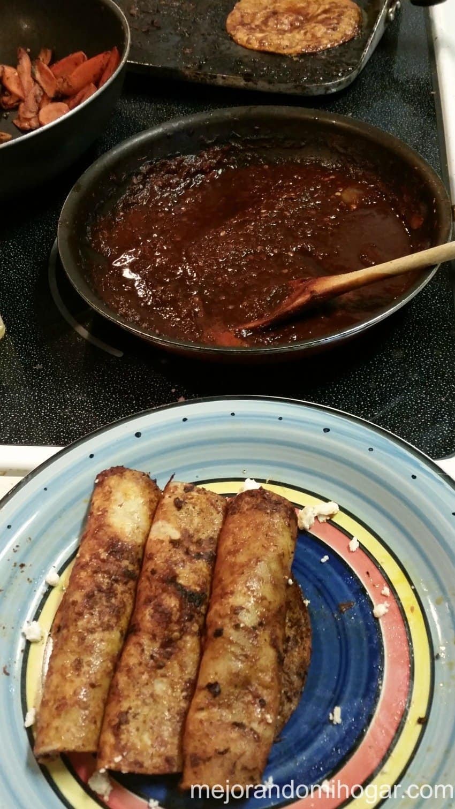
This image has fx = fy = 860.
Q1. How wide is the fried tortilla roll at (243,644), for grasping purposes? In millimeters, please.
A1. 37 mm

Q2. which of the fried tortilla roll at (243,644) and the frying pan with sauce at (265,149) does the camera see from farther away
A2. The frying pan with sauce

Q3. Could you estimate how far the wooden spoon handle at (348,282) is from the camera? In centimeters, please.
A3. 54.9 cm

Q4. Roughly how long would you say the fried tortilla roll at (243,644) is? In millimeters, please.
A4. 141 mm

